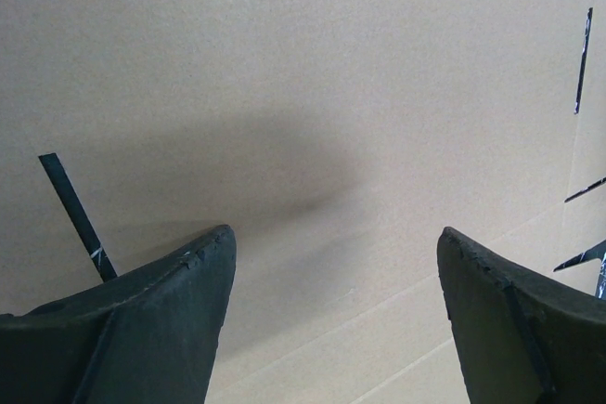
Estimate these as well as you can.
Answer left or right: which side of the hand is the slit at x=589, y=14 on in the photo? -> Right.
In the photo, is the cardboard at x=322, y=102 further right or further left than the slit at x=589, y=14? -> Left.
Up or down in the image: which way must the cardboard at x=322, y=102 move to reach the slit at x=589, y=14? -> Up.
